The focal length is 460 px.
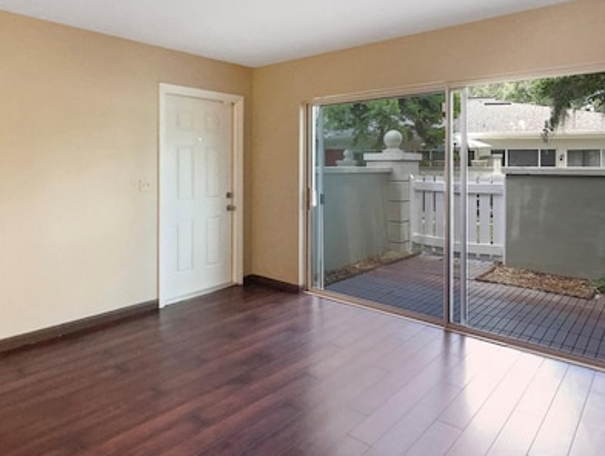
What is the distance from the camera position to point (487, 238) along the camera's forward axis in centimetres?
551

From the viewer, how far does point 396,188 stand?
4.65 meters

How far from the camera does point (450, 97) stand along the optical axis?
3.68 metres

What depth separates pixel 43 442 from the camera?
2177 millimetres

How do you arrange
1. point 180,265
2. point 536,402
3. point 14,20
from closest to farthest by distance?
1. point 536,402
2. point 14,20
3. point 180,265

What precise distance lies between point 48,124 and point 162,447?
8.62 ft

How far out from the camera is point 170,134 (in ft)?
14.5

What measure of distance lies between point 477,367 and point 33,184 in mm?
3459

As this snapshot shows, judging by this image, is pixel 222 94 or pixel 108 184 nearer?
pixel 108 184

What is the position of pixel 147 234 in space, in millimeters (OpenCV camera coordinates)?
(-1445, 66, 4223)

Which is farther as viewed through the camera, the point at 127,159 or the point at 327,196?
the point at 327,196

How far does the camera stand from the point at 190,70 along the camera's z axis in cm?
451

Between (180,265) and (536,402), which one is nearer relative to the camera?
(536,402)

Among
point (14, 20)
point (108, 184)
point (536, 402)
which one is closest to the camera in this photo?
point (536, 402)

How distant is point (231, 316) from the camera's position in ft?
13.5

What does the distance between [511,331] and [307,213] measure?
2245 millimetres

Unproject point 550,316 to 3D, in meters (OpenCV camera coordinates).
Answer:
(2.24, 0.80, 4.10)

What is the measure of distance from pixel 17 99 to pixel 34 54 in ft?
1.22

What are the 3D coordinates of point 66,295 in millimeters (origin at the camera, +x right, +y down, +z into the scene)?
(-1914, 546, 3686)

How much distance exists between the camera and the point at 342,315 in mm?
4134

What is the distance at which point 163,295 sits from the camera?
174 inches

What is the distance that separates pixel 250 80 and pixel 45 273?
2.94m

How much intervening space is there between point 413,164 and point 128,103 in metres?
2.65
